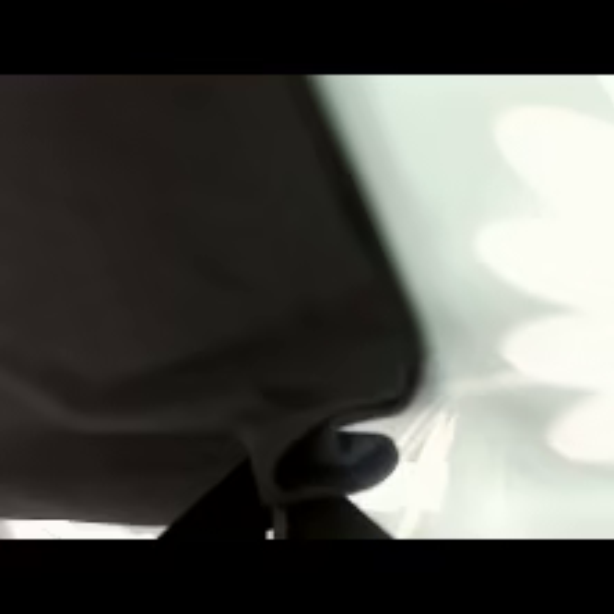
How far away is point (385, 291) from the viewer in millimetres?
166

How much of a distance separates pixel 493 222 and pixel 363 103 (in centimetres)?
3.9

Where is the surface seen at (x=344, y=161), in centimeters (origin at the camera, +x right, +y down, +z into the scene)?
(0.9, -3.4, 15.3)

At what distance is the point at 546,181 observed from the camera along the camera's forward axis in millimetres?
132

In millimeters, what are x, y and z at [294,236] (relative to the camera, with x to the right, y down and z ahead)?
(-3, -19, 169)

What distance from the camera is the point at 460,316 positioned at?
0.519 feet

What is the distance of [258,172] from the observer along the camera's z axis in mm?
163

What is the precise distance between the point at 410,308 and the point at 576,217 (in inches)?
1.81

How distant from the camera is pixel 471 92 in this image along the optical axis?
0.133 meters

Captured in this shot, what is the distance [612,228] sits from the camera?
13.0 cm

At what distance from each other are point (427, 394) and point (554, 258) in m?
0.054

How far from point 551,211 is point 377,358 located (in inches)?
2.45

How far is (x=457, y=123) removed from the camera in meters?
0.136

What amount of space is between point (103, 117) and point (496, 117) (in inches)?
3.92

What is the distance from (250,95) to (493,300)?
0.246 feet

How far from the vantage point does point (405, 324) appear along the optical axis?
0.552 feet

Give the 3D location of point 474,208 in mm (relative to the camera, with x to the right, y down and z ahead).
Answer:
(36, -21, 143)

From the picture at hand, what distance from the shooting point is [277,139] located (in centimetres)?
15.6
